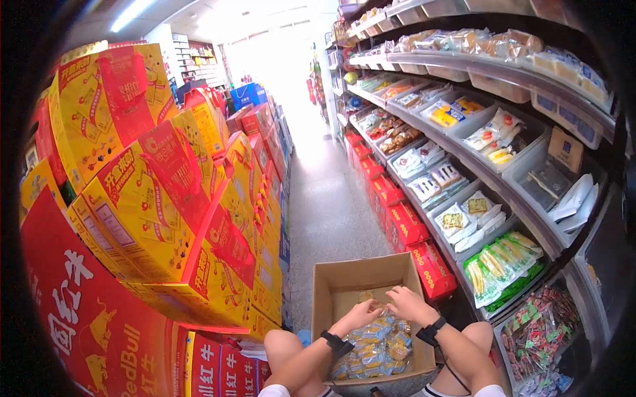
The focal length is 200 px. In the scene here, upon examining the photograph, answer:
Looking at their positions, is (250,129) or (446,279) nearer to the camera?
(446,279)

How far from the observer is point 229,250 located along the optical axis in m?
0.563

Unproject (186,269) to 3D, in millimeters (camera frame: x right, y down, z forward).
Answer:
(-337, 149, 374)

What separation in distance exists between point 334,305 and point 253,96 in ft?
6.305

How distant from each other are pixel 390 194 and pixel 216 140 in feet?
3.106

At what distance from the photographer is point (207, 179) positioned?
566 mm

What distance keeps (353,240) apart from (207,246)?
3.379 feet

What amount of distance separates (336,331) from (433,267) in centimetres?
53.9

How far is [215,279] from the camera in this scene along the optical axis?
453 mm

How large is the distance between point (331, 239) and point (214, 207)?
971 millimetres

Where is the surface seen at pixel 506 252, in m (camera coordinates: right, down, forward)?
(0.558, 0.147, 0.446)

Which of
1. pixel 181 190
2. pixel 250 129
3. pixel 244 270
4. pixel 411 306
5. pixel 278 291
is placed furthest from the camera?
pixel 250 129

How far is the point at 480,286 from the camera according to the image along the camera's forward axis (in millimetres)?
452

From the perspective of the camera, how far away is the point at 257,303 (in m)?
0.661

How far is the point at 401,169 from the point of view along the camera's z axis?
0.994m

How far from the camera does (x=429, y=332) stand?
1.299ft

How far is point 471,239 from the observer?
57.1cm

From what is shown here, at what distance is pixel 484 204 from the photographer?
0.625 m

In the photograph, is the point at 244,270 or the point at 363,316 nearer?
the point at 363,316

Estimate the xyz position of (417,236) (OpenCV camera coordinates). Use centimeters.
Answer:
(40.1, 13.9, 87.1)

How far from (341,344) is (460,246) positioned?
19.65 inches

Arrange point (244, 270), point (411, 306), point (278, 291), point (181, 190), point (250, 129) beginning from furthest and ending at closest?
point (250, 129)
point (278, 291)
point (244, 270)
point (411, 306)
point (181, 190)
